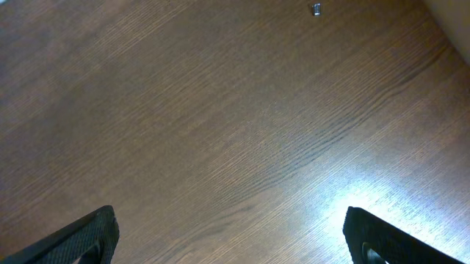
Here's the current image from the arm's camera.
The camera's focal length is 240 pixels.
claw tip to the grey marker distance: 34 cm.
